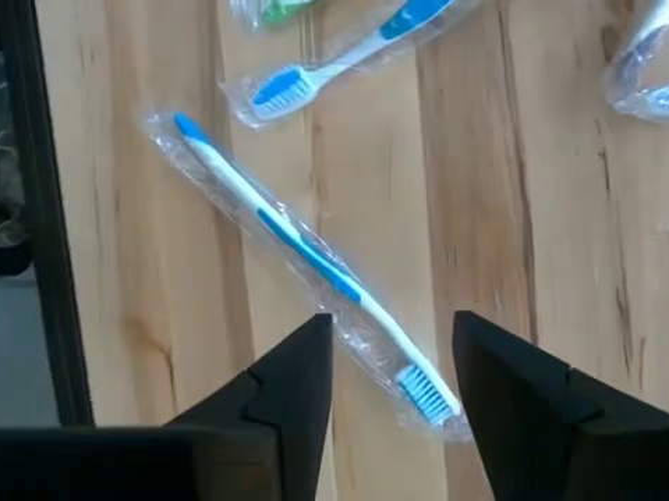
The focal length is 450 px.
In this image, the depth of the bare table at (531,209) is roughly 7.0 inches.
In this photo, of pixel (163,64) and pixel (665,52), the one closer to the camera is pixel (665,52).
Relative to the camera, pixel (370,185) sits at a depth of 7.5 inches.
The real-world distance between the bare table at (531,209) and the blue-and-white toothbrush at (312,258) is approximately 3.6 inches.
